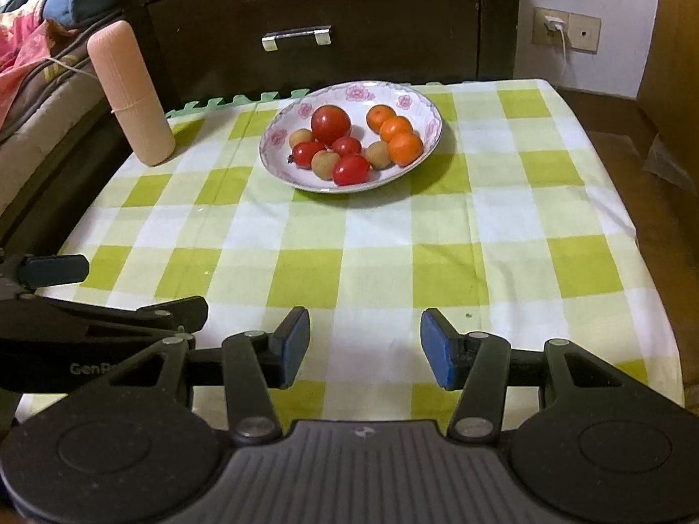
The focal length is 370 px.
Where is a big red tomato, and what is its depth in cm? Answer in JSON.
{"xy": [331, 123], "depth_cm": 36.3}
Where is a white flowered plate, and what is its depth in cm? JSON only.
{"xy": [356, 98], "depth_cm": 42.2}
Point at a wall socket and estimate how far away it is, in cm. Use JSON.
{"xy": [584, 28], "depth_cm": 67.1}
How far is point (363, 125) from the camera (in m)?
0.405
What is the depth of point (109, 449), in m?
0.042
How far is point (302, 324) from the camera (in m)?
0.127
